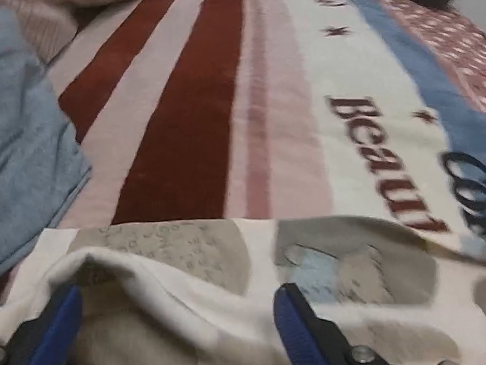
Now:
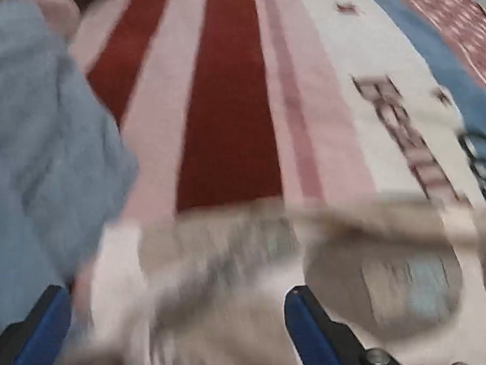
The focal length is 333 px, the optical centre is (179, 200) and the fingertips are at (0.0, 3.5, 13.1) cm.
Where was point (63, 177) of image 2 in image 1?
[15, 174]
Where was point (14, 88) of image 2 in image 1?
out of view
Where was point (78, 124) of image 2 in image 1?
[35, 126]
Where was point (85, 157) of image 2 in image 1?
[36, 157]
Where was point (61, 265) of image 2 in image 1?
[0, 256]
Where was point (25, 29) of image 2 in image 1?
out of view
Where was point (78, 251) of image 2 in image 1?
[18, 245]
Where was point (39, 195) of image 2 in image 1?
out of view
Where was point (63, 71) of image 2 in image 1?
[30, 78]
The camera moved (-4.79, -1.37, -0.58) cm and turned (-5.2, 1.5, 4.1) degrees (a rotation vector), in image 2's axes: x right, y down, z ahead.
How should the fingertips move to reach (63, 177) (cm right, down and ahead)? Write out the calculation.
Same point in image 1: (15, 174)
Lens distortion: too large to triangulate
Estimated depth ≈ 22.8 cm
Right of the camera ≈ -8.3 cm
Down from the camera ≈ -1.7 cm
Offset = (right, down, depth) - fingertips = (-8.3, -1.7, 22.8) - (0.0, 3.5, 13.1) = (-8.3, -5.2, 9.7) cm
Would closing now pinch that exact spot? no
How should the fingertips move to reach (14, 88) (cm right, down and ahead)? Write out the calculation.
Same point in image 1: out of view, so can't triangulate
Estimated depth ≈ 20.4 cm
Right of the camera ≈ -11.6 cm
Down from the camera ≈ -7.9 cm
Offset = (right, down, depth) - fingertips = (-11.6, -7.9, 20.4) - (0.0, 3.5, 13.1) = (-11.6, -11.4, 7.3) cm
Would closing now pinch that exact spot? no
